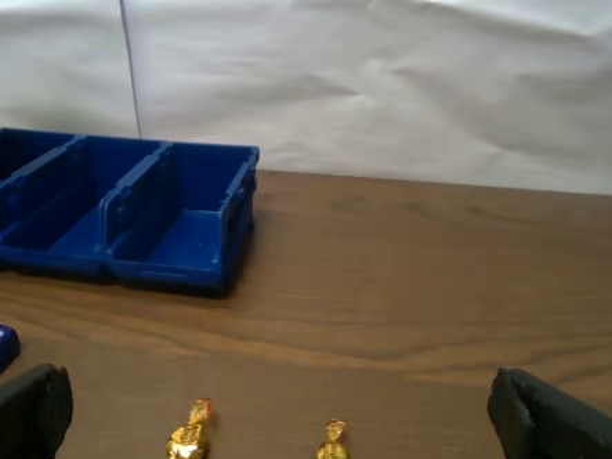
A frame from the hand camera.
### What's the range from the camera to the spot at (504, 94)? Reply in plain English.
It's roughly 21.5 inches from the lens.

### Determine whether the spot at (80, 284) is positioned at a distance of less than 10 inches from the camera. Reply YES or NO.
NO

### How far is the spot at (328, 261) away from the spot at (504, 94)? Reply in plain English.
Best guess: 12.1 inches.

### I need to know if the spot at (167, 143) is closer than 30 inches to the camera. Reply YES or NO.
YES

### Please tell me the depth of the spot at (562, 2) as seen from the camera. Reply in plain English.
Looks like 19.6 inches.

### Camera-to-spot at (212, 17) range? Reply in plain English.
Roughly 20.7 inches.

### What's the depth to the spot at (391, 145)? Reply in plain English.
Looks like 23.1 inches.

